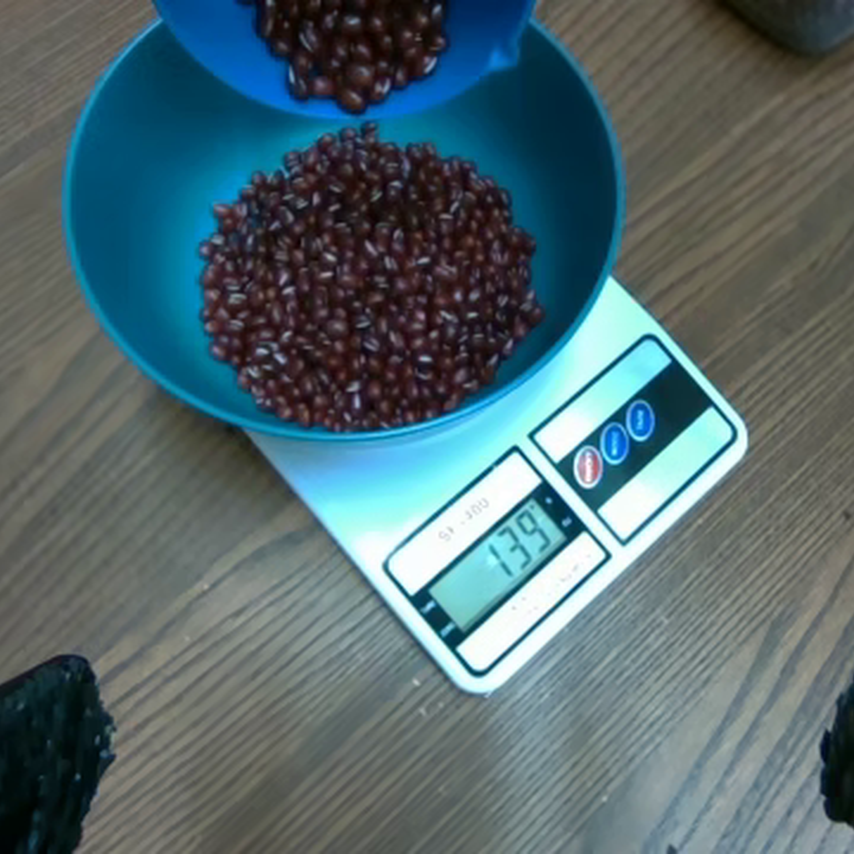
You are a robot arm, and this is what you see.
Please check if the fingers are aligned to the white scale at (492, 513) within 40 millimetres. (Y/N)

N

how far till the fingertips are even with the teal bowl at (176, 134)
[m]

0.214 metres

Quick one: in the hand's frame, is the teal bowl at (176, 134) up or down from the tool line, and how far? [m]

0.047 metres up

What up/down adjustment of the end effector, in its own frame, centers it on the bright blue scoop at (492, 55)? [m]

0.072 metres up

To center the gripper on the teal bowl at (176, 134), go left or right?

left

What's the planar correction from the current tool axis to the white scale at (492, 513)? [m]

0.004 metres right / 0.083 metres down

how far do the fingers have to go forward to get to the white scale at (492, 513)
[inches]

6.9 inches

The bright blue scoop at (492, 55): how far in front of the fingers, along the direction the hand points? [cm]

13.9 centimetres

